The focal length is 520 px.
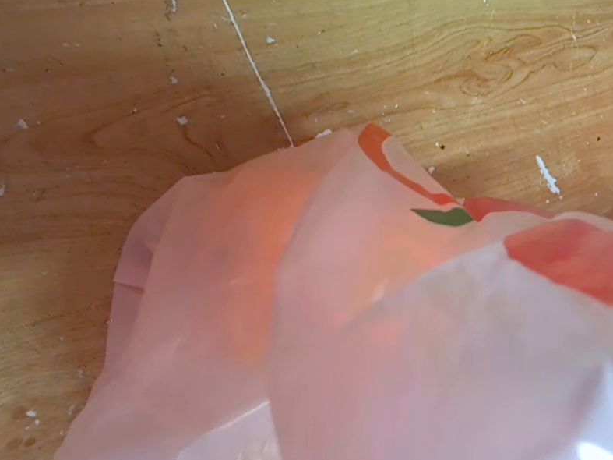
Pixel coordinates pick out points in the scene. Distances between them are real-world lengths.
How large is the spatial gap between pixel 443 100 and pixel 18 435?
0.266 m

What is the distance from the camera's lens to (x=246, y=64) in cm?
27.5

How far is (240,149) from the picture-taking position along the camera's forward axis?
26.7 centimetres

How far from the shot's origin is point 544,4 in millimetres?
358

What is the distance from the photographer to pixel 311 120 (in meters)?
0.283

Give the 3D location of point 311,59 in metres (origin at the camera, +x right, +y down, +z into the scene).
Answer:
(0.005, -0.086, 0.289)

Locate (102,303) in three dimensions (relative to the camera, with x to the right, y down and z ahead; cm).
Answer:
(-8.6, 3.0, 23.6)

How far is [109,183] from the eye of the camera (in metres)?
0.245

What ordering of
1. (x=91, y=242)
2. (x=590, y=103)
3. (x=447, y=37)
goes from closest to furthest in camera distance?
(x=91, y=242) → (x=447, y=37) → (x=590, y=103)

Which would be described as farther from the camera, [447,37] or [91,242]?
[447,37]

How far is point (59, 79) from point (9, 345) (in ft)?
0.352

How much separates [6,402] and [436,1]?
11.77 inches

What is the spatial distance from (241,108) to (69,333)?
0.410ft

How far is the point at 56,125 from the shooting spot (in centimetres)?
24.2

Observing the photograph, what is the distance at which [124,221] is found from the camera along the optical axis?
0.244 meters

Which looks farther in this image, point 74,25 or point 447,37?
point 447,37

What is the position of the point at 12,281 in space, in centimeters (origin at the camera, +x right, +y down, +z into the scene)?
(-11.7, 2.0, 22.7)

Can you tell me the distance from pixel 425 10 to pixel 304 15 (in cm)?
8.2

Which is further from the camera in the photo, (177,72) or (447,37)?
(447,37)

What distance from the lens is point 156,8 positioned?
26.5 centimetres

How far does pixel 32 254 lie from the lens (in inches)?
9.08

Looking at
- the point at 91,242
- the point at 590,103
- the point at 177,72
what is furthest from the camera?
the point at 590,103

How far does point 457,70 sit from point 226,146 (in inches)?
6.10
